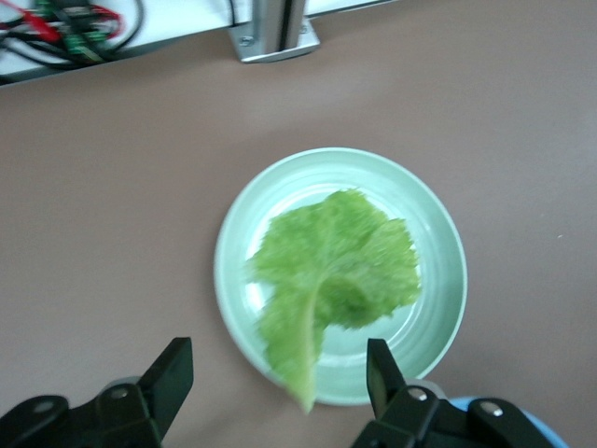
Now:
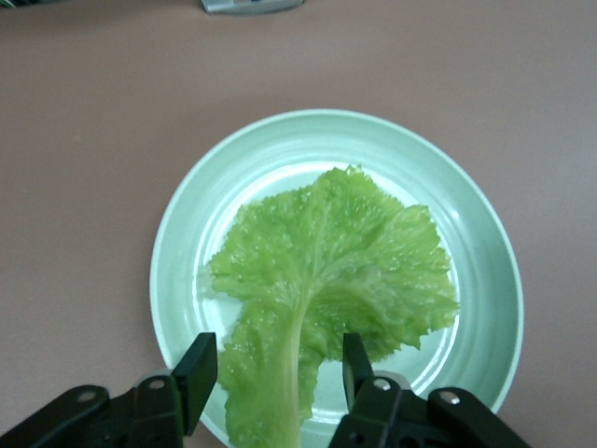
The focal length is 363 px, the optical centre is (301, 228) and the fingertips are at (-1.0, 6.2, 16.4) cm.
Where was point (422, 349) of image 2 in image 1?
[394, 318]
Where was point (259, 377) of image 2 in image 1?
[287, 333]
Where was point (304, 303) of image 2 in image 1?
[316, 287]
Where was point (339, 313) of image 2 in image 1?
[339, 293]
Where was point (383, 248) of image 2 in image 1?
[371, 250]
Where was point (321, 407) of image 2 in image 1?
[327, 353]
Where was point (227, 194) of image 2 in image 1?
[263, 209]
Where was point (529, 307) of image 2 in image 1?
[471, 296]
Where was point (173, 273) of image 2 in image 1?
[228, 266]
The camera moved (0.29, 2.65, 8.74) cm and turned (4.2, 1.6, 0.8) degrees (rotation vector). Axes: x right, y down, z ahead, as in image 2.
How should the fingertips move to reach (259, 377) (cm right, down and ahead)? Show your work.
Match in image 1: (287, 333)
Lens distortion: small
Without the rotation = (287, 333) rotated by (-4.2, -1.6, -0.8) degrees = (278, 363)
Parallax in x = 278 - 259 = 19 px
Pixels from centre = 278 - 301 = -23 px
Depth = (focal length × move right - pixels from centre × move ahead) / parallax = (363 × 0.29 - (-23) × 8.74) / 19 = (105.27 - (-201.02)) / 19 = 306.29 / 19 = 16.1 cm
Right of the camera = (x - centre x) × depth / focal length = (259 - 301) × 16.1 / 363 = -1.9 cm
Down from the camera = (y - centre y) × depth / focal length = (377 - 228) × 16.1 / 363 = 6.6 cm
Offset = (right, down, depth) - fingertips = (-1.9, 6.6, 16.1) - (-1.0, 6.2, 16.4) = (-0.9, 0.4, -0.3) cm
Would the fingertips close on that exact spot? yes
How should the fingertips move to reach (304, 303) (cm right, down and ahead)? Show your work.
Match in image 1: (316, 287)
Lens distortion: small
Without the rotation = (316, 287) rotated by (-4.2, -1.6, -0.8) degrees = (307, 314)
Parallax in y = 314 - 303 = 11 px
Pixels from centre = 314 - 228 = 86 px
Depth = (focal length × move down - pixels from centre × move ahead) / parallax = (363 × 2.65 - 86 × 8.74) / 11 = (961.95 - 751.64) / 11 = 210.31 / 11 = 19.1 cm
Right of the camera = (x - centre x) × depth / focal length = (304 - 301) × 19.1 / 363 = 0.2 cm
Down from the camera = (y - centre y) × depth / focal length = (303 - 228) × 19.1 / 363 = 3.9 cm
Offset = (right, down, depth) - fingertips = (0.2, 3.9, 19.1) - (-1.0, 6.2, 16.4) = (1.2, -2.3, 2.7) cm
Would the fingertips close on that exact spot? no
